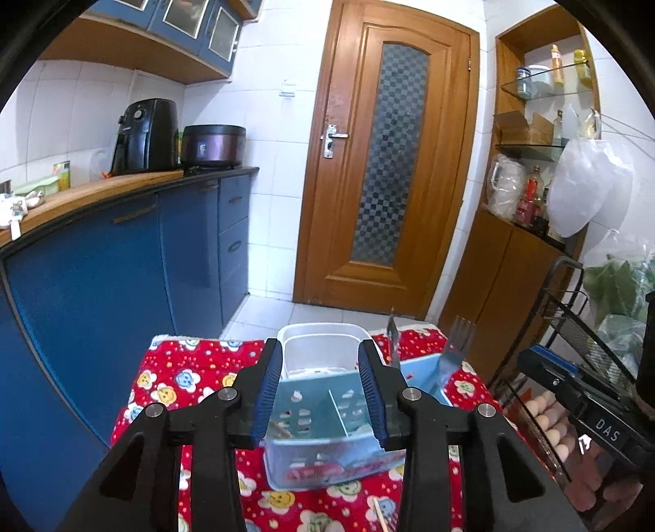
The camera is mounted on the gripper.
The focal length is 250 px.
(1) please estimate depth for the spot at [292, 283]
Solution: About 1.533 metres from the camera.
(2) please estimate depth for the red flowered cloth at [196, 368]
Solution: About 0.338 metres from the camera.
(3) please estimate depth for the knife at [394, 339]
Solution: About 0.211 metres from the camera.
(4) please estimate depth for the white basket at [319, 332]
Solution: About 0.363 metres from the camera.
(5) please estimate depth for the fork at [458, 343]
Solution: About 0.218 metres from the camera.
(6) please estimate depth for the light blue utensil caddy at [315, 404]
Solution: About 0.219 metres from the camera.
